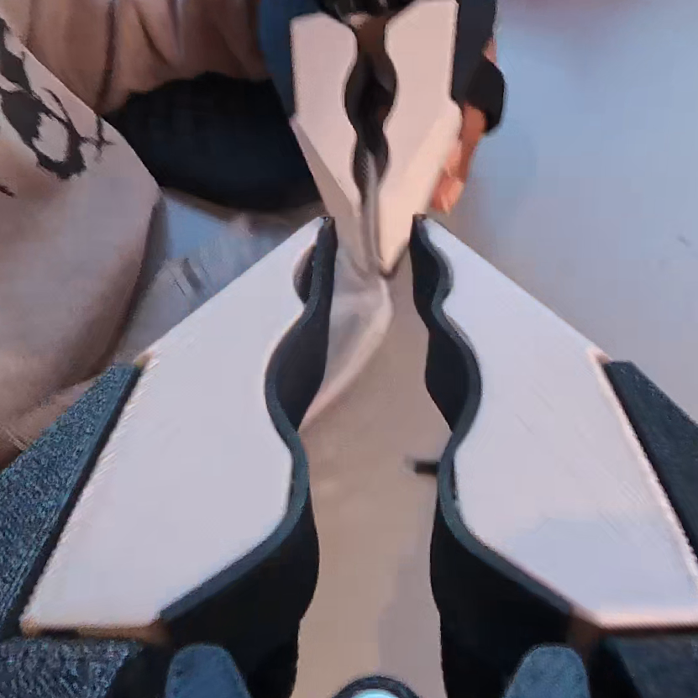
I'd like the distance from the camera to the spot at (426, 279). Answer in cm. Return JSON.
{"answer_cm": 12}
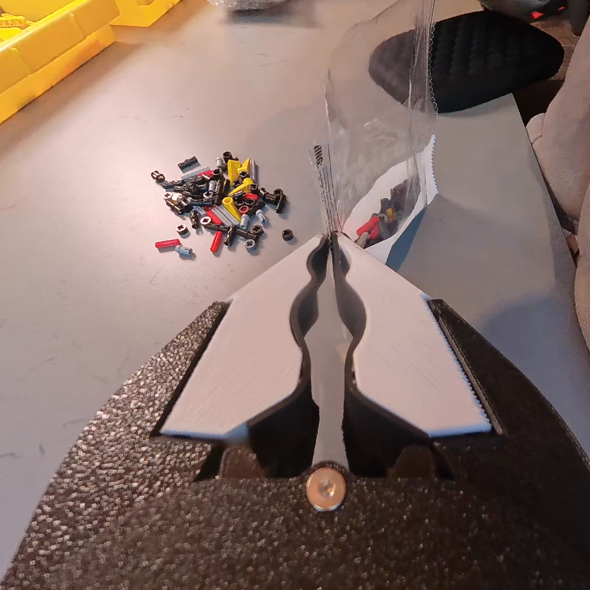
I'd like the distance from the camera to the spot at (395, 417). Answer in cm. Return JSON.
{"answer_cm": 7}
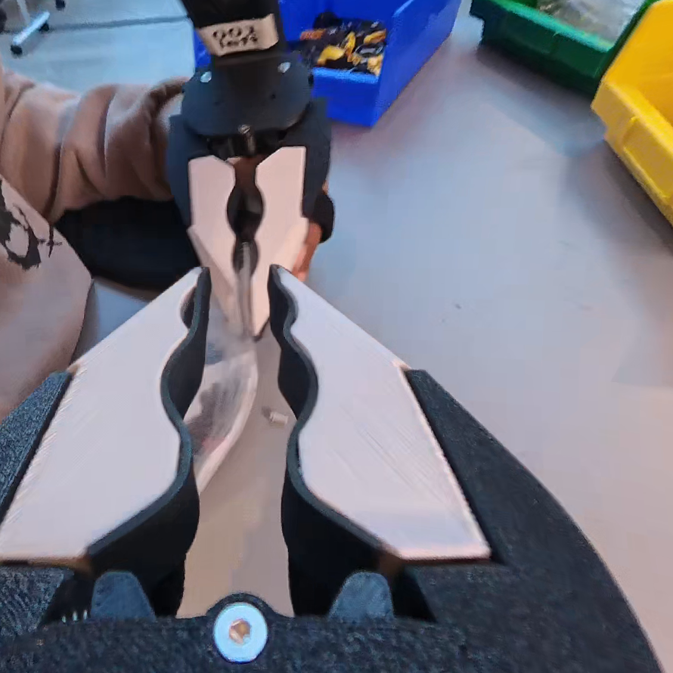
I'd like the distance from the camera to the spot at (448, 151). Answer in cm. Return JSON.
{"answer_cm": 46}
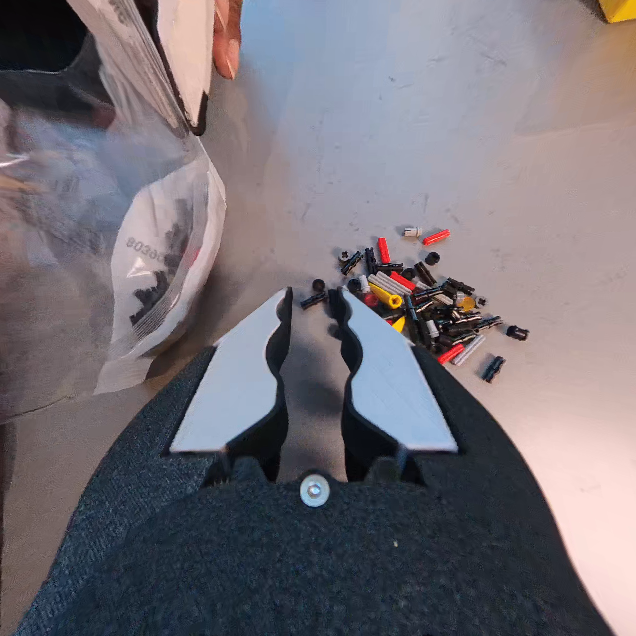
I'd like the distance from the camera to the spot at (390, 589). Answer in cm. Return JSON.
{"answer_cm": 4}
